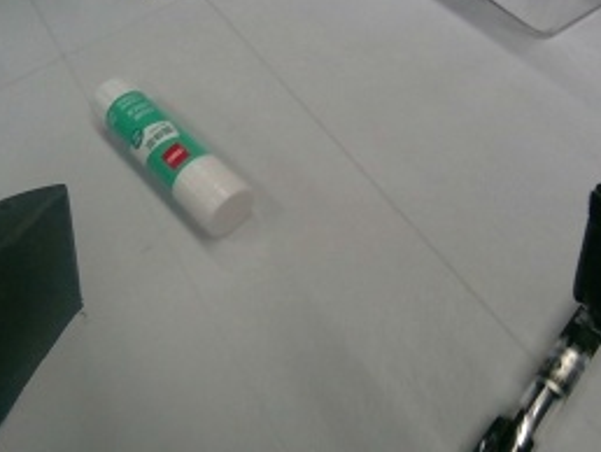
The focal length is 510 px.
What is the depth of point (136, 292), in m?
0.216
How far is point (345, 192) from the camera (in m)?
0.231
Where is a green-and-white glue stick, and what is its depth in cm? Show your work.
Location: (208, 189)
Edges: (152, 172), (189, 135)
Size in pixels = √((189 − 152)² + (172 − 135)²) = 52 px
Actual size ≈ 2.3 cm
Distance from the camera = focal length × actual size / size in pixels = 510 × 2.3 / 52 = 22.6 cm
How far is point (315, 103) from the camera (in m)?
0.260
